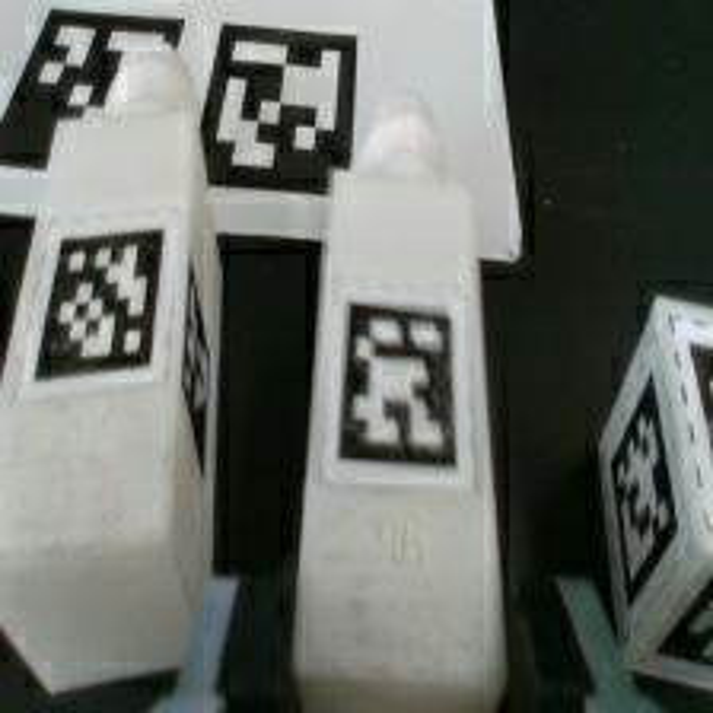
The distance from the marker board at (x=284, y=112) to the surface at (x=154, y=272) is 76mm.
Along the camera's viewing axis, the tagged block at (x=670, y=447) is 90mm out.
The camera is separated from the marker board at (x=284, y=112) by 161mm.
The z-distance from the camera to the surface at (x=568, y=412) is 124mm.
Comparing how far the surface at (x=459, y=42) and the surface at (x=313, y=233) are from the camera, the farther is the surface at (x=459, y=42).
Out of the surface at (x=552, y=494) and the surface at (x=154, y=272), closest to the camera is the surface at (x=154, y=272).
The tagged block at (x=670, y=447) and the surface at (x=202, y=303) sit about 92mm from each other.
